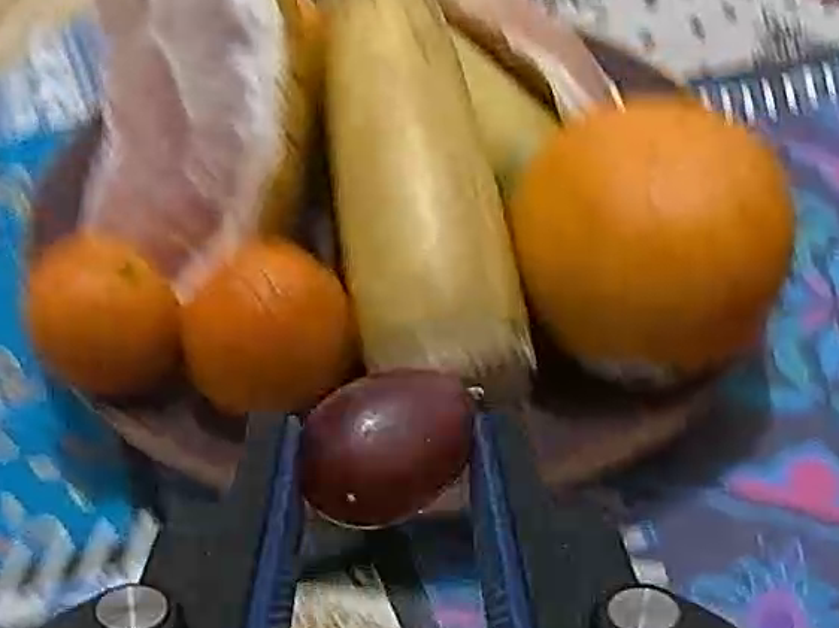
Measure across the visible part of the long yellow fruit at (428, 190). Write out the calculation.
True size ≈ 3.4 cm
Edges: (335, 212), (493, 175)
Size in the image = √((493 - 335)² + (212 - 175)²) = 162 px
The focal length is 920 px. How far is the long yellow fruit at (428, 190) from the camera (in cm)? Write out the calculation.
Distance from the camera = focal length × true size / size in the image = 920 × 3.4 / 162 = 19.3 cm
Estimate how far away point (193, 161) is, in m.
0.20
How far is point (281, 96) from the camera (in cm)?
20.0
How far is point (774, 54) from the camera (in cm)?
31.8
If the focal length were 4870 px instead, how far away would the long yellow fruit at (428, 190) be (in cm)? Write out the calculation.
Distance from the camera = focal length × true size / size in the image = 4870 × 3.4 / 162 = 102.2 cm
